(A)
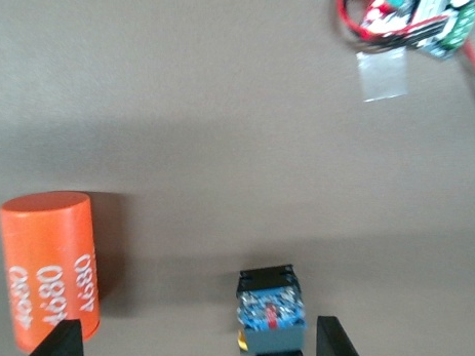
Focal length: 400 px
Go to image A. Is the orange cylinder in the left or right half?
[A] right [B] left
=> B
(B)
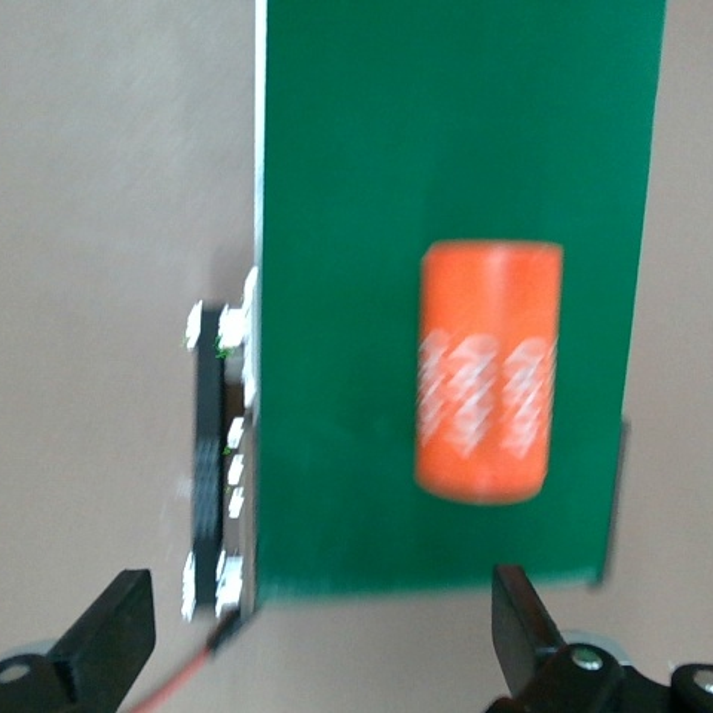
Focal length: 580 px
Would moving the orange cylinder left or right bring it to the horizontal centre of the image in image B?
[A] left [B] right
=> A
